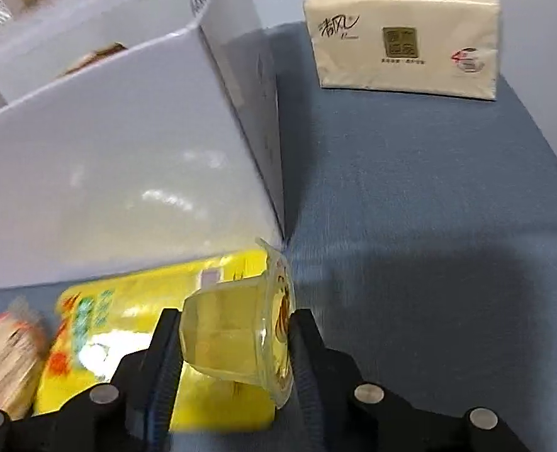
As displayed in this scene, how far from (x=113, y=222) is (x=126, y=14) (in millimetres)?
210

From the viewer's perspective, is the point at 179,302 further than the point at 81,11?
No

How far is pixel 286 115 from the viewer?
27.4 cm

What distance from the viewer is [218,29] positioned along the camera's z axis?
133 millimetres

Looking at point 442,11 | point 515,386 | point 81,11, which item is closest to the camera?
point 515,386

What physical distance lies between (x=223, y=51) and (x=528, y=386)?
0.18m

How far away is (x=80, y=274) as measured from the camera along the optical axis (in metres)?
0.21

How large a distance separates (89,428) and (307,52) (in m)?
0.34

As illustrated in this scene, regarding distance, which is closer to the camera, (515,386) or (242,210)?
(515,386)

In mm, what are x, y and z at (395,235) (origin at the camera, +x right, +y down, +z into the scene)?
(59, 5, 188)

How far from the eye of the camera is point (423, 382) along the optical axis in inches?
5.48

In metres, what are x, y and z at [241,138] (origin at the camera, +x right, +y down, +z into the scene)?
(-0.014, -0.033, 0.144)

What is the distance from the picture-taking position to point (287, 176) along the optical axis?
23.3 centimetres

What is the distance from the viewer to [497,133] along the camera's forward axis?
0.711 ft

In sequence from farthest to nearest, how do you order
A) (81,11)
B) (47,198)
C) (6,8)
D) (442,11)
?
(6,8) → (81,11) → (442,11) → (47,198)

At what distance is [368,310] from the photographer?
0.545 ft

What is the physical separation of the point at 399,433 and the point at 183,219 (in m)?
0.14

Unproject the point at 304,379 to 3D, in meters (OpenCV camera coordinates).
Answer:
(0.007, 0.037, 0.089)

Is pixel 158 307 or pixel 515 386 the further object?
pixel 158 307

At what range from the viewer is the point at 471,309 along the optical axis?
15.3cm

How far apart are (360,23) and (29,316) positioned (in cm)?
28.7

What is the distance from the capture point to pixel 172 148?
144 millimetres

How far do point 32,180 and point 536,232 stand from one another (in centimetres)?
24.7
